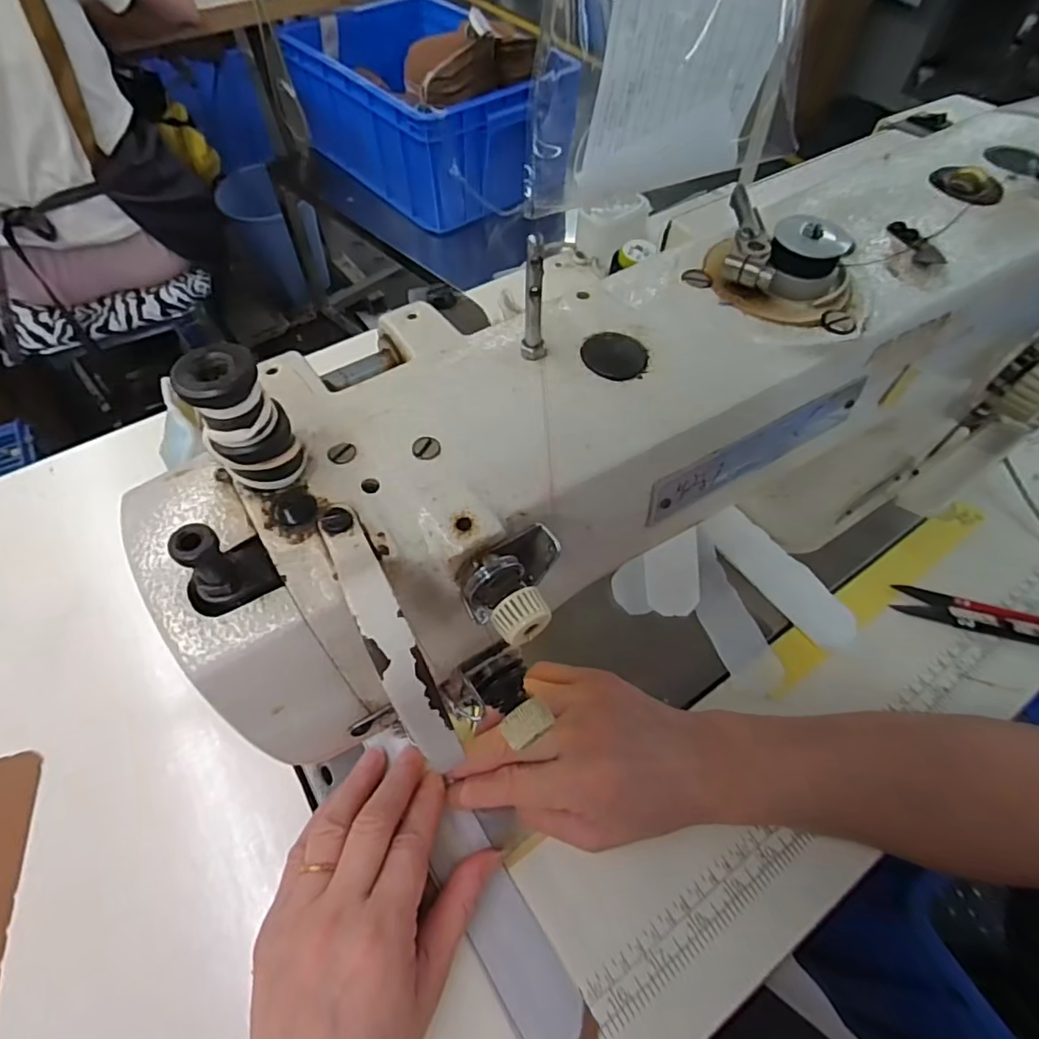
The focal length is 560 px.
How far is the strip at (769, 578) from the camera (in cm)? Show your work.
Opposite edges: (716, 514), (850, 644)
Physical size ~ 12.2 cm
Apparent size = sqrt((850 - 716)**2 + (644 - 514)**2) = 187 px
Depth = focal length * physical size / apparent size = 560 * 12.2 / 187 = 36.5 cm
